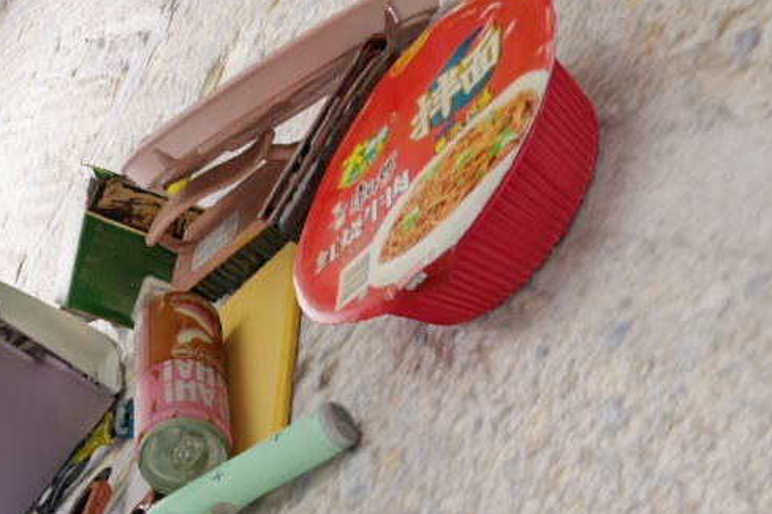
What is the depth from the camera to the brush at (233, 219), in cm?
96.2
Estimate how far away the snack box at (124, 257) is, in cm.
107.8
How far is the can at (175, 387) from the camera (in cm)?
88.5
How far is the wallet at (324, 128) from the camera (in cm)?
84.1
